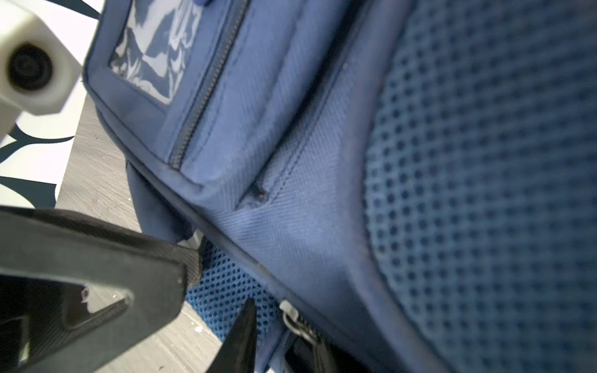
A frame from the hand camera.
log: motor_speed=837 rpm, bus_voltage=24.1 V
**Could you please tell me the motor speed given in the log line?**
The motor speed in the log line is 837 rpm.

**How long would a straight line from the surface at <69, 157> to the backpack at <322, 193> be? (in metres) Number only.**
0.53

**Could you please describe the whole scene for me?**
A blue fabric bag with mesh padding, a zipper and a clear window pocket fills most of the view. Dark gripper parts reach in from the left and bottom, with a white piece holding a dark round part at the upper left. Behind them are a greyish surface and a white area with a dark pattern.

**What's the distance from my viewpoint to the surface at <140, 360>? (in metres) Number only.**
0.19

**The surface at <99, 64> farther than the surface at <142, 19> by? (in metres) Number only.**
0.02

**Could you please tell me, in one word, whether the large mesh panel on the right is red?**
Blue

**Guess how far the backpack at <322, 193> is from the lens. (in metres) Number only.**
0.06

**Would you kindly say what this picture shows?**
It shows a close-up of a blue fabric bag with mesh padding, with parts of a gripper beside it.

